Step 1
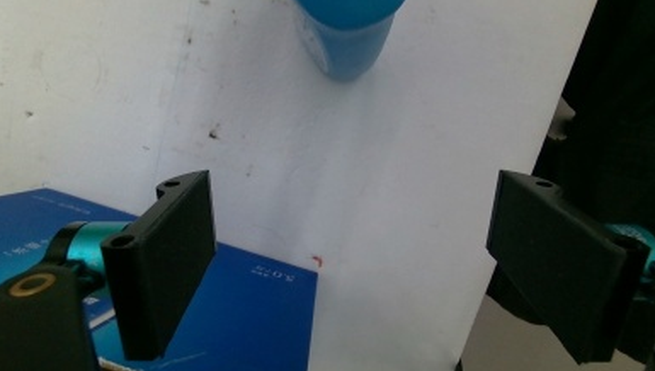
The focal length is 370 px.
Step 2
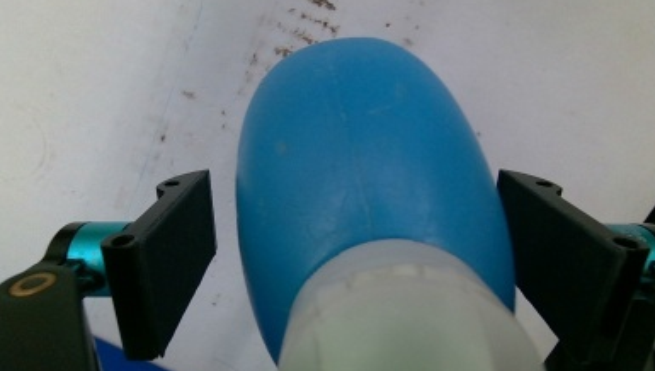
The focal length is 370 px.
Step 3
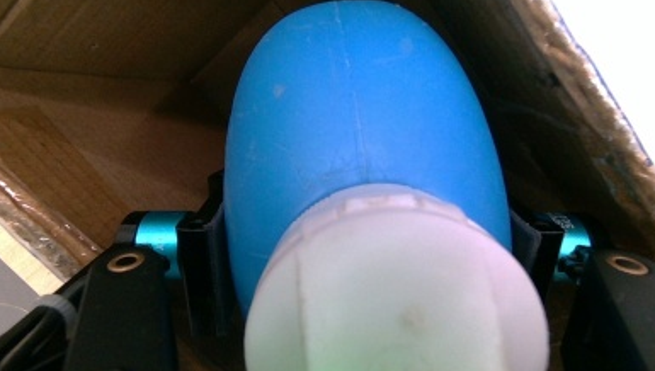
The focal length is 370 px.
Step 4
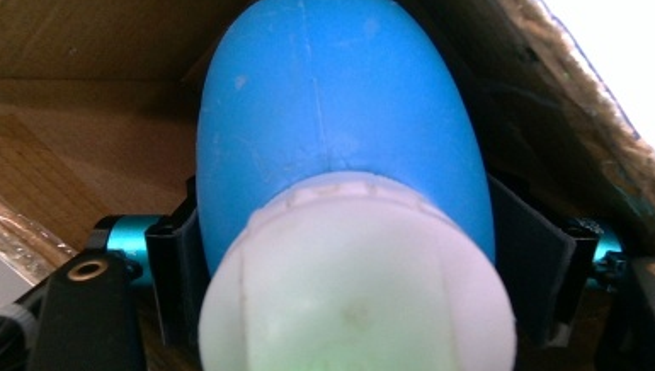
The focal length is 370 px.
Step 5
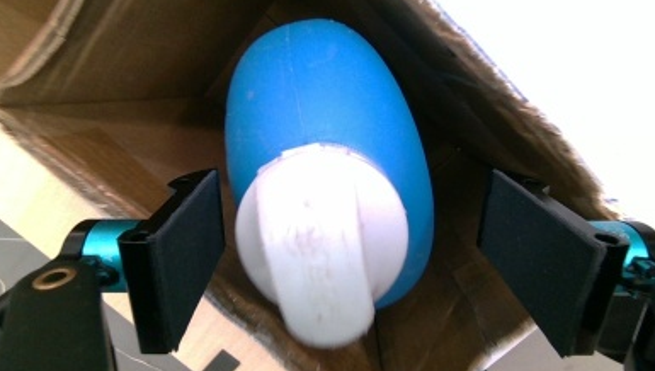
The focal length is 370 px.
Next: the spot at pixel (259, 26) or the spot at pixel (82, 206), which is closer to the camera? spot at pixel (259, 26)
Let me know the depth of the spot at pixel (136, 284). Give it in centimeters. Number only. 6.7
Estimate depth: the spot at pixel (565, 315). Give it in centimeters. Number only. 7.3
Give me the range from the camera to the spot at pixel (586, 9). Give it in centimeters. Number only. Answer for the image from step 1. 28.3
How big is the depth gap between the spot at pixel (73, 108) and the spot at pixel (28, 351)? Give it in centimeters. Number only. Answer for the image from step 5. 7.4
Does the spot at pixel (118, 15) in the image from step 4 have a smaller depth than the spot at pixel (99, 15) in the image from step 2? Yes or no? Yes.
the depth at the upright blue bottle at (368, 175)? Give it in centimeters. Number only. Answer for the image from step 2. 6.2
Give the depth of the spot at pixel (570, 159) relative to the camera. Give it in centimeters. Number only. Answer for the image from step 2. 22.7
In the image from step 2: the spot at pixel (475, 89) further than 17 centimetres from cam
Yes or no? Yes.
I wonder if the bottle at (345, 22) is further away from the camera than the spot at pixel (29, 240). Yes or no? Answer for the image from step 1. No.
